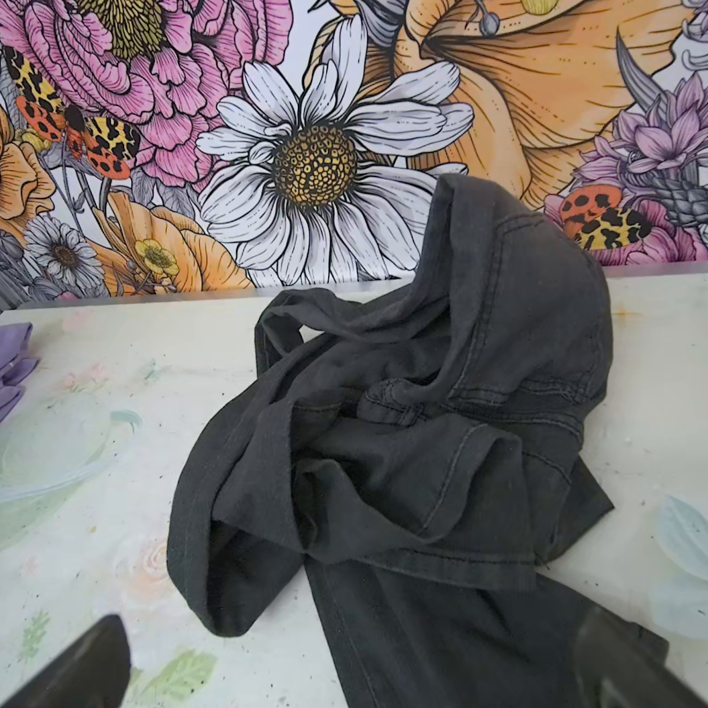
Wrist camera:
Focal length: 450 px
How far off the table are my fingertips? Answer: I'd estimate 216 millimeters.
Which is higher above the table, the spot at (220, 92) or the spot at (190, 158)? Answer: The spot at (220, 92) is higher.
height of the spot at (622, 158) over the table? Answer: It's 93 millimeters up.
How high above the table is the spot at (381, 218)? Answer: It's 61 millimeters up.
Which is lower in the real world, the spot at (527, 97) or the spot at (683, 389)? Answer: It's the spot at (683, 389).
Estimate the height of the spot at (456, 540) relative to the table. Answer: Its height is 57 millimeters.
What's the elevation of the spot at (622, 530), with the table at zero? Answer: Its height is 0 millimeters.
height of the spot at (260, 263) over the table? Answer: It's 17 millimeters up.
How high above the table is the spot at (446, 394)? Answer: Its height is 88 millimeters.
